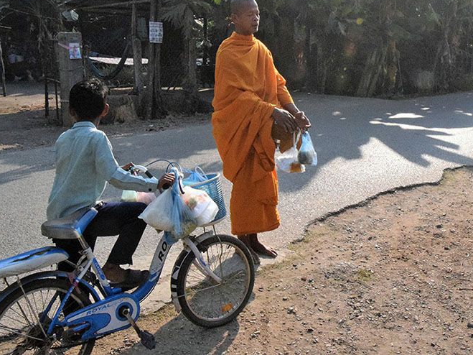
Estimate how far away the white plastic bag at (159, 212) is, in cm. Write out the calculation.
Endpoints: (169, 188), (169, 231)
True size ≈ 22.8 cm
Size in pixels = 231 − 188 = 43 px
Focal length ≈ 570 px
Depth = focal length × true size / size in pixels = 570 × 22.8 / 43 = 302.2 cm
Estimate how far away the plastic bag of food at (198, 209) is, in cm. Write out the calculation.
Endpoints: (186, 186), (208, 225)
True size ≈ 24.4 cm
Size in pixels = √((208 − 186)² + (225 − 186)²) = 45 px
Depth = focal length × true size / size in pixels = 570 × 24.4 / 45 = 309.1 cm
